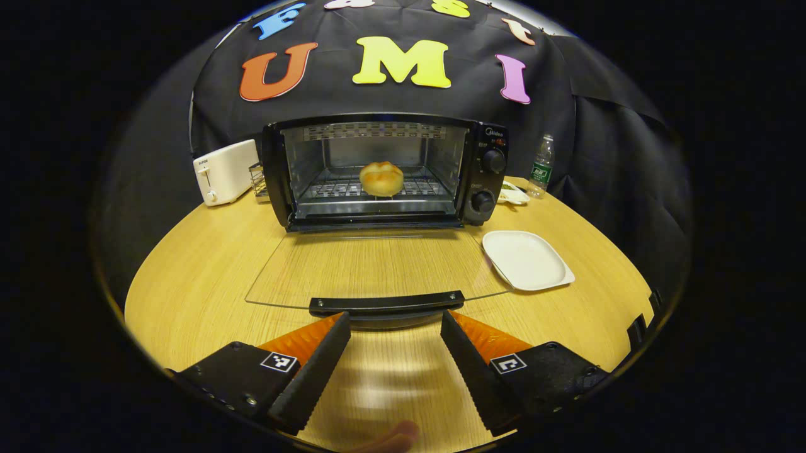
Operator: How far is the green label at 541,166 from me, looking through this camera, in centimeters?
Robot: 39.8 centimeters
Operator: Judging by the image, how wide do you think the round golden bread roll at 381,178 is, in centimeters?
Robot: 6.4 centimeters
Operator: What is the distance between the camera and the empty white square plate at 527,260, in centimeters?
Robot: 24.4 centimeters
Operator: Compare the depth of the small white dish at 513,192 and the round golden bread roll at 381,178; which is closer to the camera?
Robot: The round golden bread roll
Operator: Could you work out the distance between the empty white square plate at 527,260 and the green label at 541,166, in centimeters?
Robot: 33.4 centimeters
